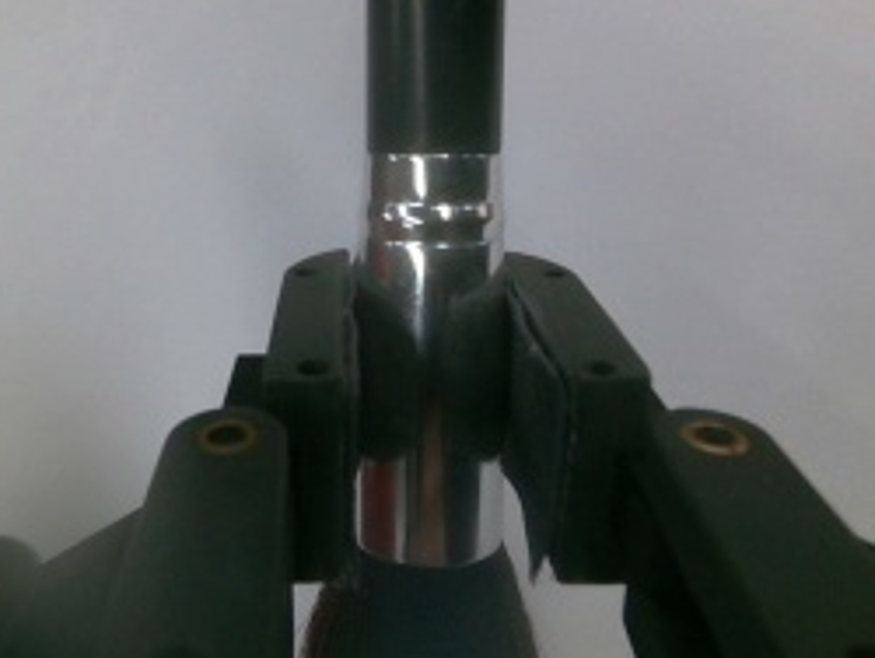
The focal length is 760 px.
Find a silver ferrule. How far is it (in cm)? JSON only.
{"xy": [432, 299], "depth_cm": 7.8}
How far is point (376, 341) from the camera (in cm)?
8.2
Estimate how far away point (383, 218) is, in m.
0.078
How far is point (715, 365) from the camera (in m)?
0.177
